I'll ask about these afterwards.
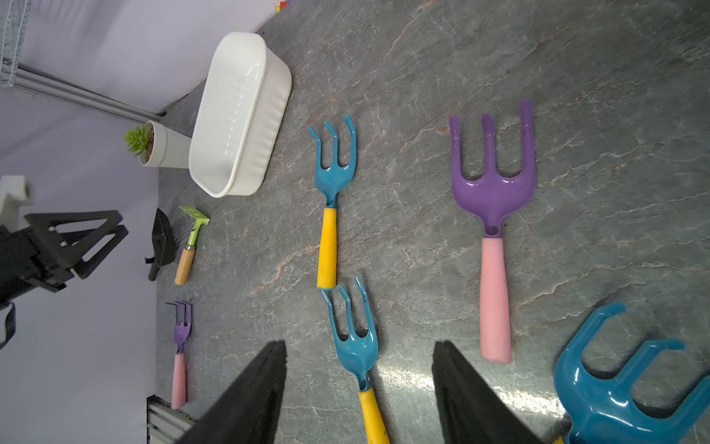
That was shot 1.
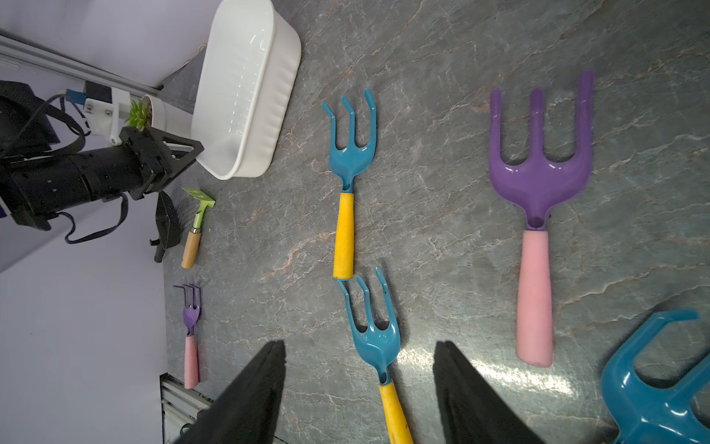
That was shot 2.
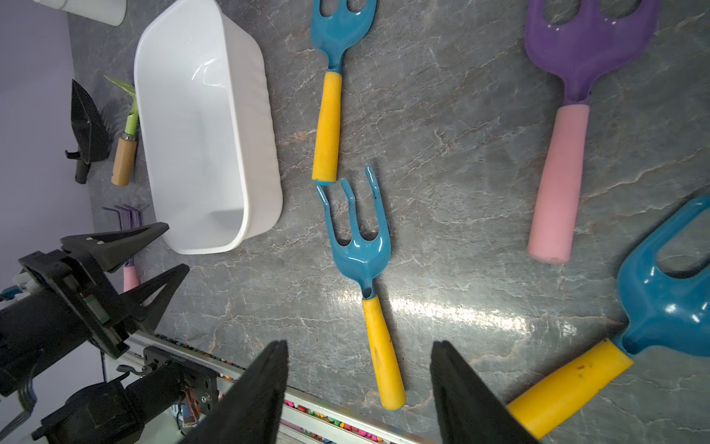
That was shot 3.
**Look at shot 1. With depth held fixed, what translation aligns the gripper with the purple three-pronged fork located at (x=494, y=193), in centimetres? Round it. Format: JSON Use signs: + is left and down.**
{"left_cm": -13, "down_cm": 0}

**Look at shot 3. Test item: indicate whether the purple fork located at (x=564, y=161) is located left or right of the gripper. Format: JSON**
{"result": "right"}

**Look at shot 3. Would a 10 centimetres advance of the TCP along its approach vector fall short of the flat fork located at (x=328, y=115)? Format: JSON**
{"result": true}

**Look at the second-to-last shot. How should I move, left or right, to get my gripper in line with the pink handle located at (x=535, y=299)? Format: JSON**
{"result": "right"}

